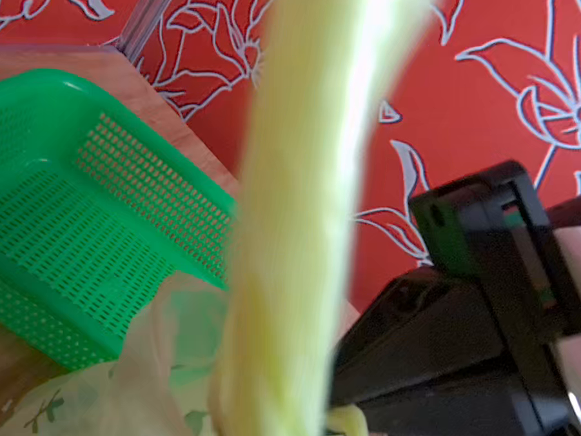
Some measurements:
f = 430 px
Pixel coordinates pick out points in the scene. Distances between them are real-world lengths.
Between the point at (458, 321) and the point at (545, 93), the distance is 0.642 m.
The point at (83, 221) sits 0.459 m from the camera.
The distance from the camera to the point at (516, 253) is 0.147 m.
